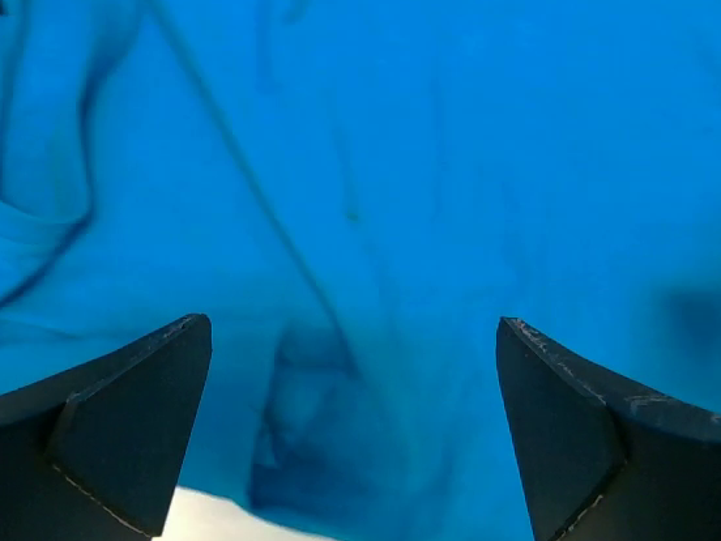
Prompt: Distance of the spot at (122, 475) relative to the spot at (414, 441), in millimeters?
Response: roughly 206 mm

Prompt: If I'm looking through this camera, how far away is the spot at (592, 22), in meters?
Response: roughly 0.276 m

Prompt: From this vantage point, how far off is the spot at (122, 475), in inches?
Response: roughly 3.9 in

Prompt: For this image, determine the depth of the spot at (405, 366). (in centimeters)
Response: roughly 27.9 cm

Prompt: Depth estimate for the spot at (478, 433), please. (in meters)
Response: roughly 0.289 m

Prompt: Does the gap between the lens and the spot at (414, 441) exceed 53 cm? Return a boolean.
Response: false

